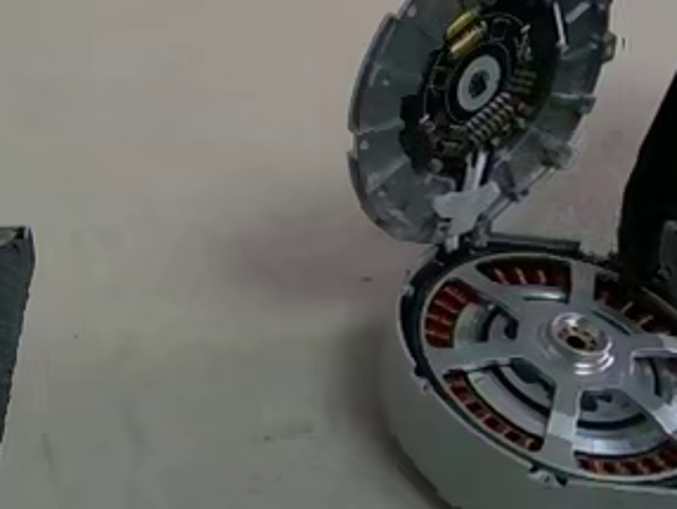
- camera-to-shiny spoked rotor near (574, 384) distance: 23.7 cm
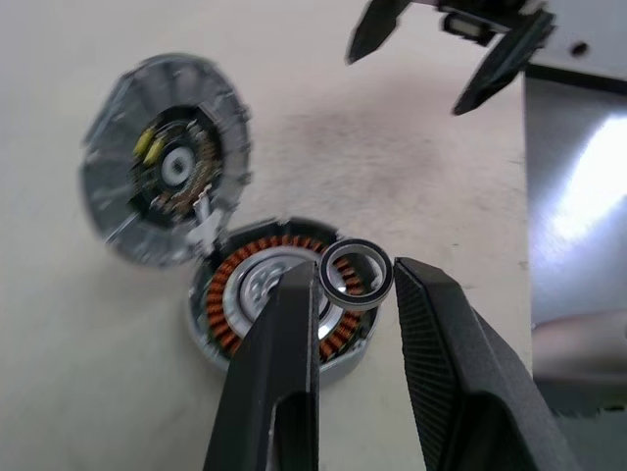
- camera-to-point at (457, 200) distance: 27.5 cm
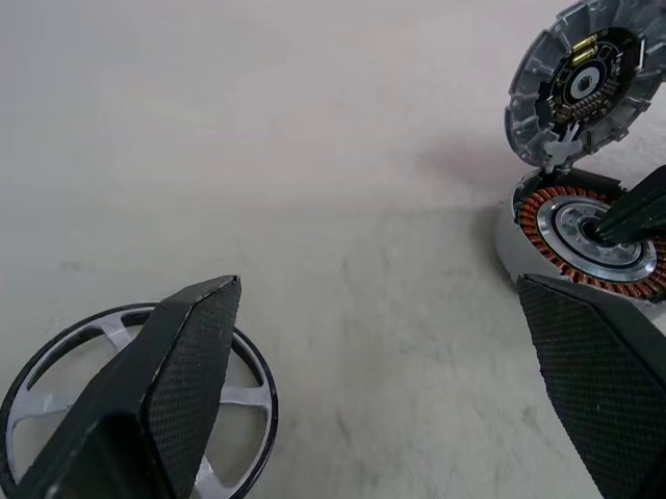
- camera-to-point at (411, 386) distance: 17.9 cm
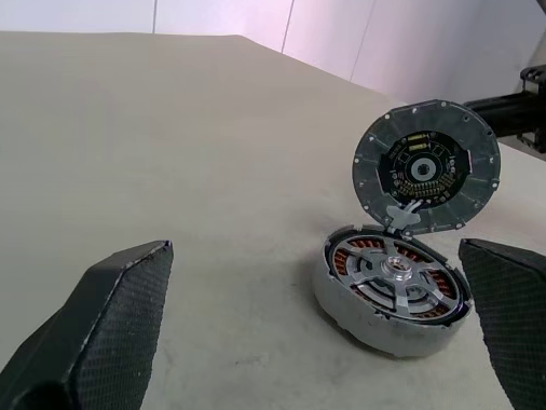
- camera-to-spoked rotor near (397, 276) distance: 25.6 cm
